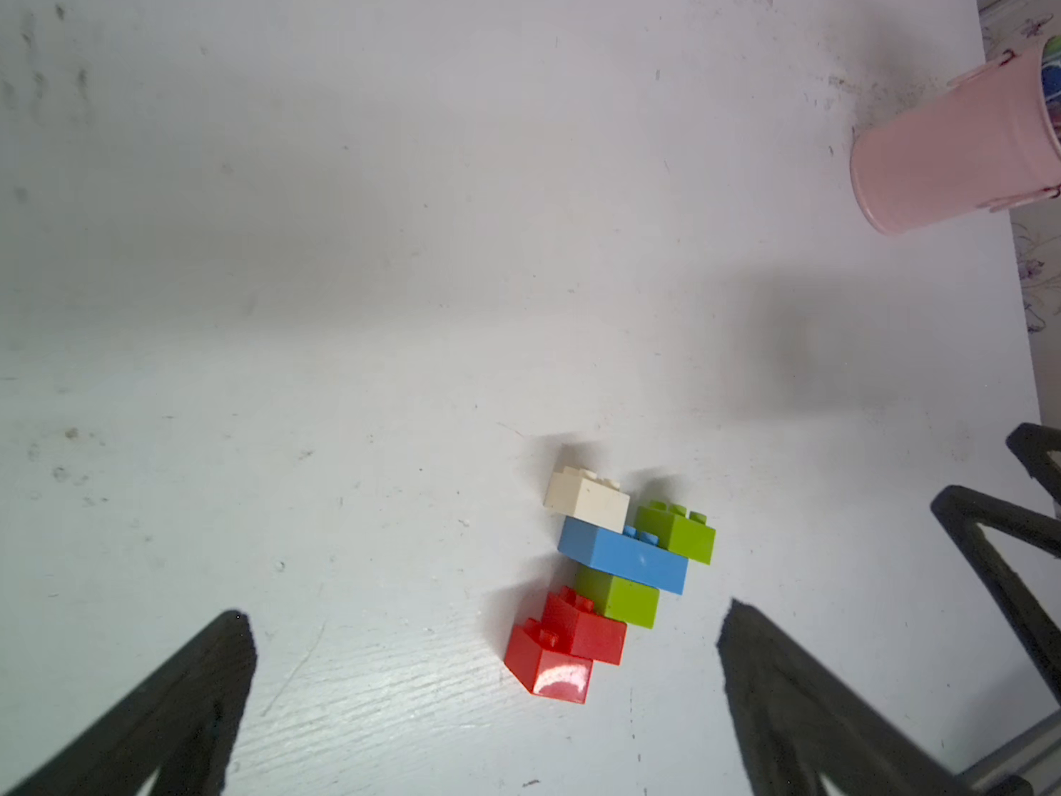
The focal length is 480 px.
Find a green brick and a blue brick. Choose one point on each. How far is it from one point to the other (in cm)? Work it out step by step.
Green brick: pixel (624, 601), depth ≈ 24.4 cm
Blue brick: pixel (606, 550), depth ≈ 24.1 cm
Gap across the image ≈ 2.7 cm
Depth gap = 24.4 − 24.1 = 0.3 cm
Distance = √(gap across the image² + depth gap²) = √(2.7² + 0.3²) = 2.7 cm
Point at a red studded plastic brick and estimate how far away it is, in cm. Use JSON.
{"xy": [553, 672], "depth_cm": 23.2}
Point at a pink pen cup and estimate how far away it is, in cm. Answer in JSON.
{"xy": [967, 155], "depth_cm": 34.8}
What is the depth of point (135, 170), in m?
0.211
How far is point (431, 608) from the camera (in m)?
0.238
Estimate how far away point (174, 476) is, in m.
0.204
